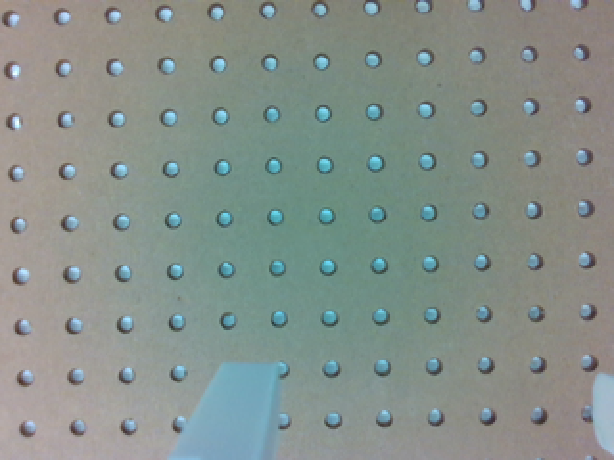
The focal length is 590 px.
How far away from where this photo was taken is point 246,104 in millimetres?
327

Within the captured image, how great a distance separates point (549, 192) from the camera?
32.4 centimetres

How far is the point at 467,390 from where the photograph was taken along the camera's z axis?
326mm

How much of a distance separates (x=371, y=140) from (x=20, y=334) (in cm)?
22.5

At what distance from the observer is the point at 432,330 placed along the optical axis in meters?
0.325

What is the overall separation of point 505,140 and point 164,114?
189 millimetres

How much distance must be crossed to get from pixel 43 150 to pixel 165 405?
0.159 metres

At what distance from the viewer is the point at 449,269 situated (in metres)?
0.324

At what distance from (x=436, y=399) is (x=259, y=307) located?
4.32 inches

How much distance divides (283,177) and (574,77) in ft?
0.553

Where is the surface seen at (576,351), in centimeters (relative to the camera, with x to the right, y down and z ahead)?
(14.7, 6.8, 32.6)

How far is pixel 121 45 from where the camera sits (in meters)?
0.331

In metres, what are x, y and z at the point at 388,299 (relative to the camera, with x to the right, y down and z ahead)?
(0.044, 0.039, 0.325)

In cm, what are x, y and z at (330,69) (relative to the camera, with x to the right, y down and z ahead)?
(1.2, -8.8, 32.6)

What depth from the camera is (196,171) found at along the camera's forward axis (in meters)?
0.329

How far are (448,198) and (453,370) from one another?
0.312 feet

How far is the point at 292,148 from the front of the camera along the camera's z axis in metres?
0.326

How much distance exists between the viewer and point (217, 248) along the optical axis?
32.8cm
